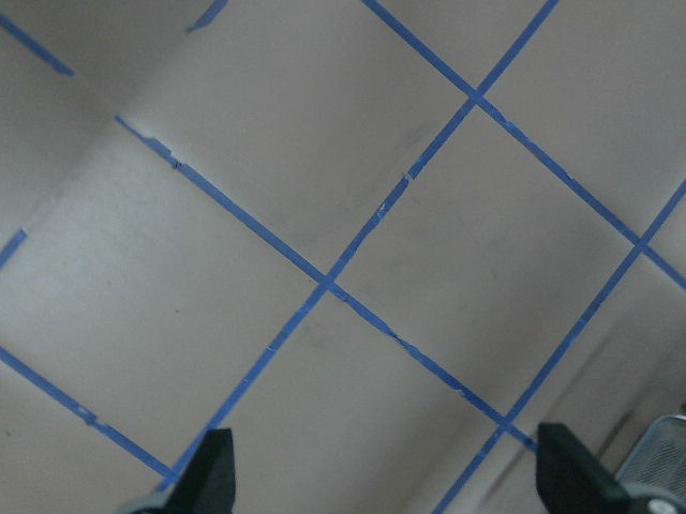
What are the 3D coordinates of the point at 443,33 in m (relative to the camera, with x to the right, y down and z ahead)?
(0.093, -0.219, 0.491)

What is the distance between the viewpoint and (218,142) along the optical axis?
471 millimetres

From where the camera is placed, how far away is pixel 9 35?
1.464 feet

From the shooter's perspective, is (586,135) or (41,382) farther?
(586,135)

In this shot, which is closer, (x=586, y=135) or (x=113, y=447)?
(x=113, y=447)

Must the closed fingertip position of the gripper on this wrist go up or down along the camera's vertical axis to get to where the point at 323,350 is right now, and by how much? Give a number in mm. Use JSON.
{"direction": "down", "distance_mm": 36}

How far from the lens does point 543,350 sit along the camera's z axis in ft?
1.690

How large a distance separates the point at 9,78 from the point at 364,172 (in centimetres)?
33.7

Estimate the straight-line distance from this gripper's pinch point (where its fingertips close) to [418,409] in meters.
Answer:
0.362

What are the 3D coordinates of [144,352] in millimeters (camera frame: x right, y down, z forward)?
(-195, 94, 471)

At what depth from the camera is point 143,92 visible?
1.514ft

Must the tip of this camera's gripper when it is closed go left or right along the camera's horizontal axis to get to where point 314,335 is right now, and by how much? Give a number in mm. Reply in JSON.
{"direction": "left", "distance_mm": 45}

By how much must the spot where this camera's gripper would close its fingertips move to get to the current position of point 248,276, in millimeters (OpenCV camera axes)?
(-108, -38, 319)

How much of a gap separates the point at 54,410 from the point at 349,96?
0.410 metres

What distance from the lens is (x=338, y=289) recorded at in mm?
489

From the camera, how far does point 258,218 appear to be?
0.478 metres

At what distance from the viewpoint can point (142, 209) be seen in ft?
1.527

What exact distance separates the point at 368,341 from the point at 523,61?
0.323 metres

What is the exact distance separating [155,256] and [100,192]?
78 mm

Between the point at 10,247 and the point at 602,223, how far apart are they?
58.1 centimetres

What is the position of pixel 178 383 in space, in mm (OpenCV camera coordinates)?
(-164, 125, 475)

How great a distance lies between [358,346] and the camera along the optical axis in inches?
19.42

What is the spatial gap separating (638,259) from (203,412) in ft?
1.552

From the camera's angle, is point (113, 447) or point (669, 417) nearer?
point (113, 447)

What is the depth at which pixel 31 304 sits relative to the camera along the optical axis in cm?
45.8
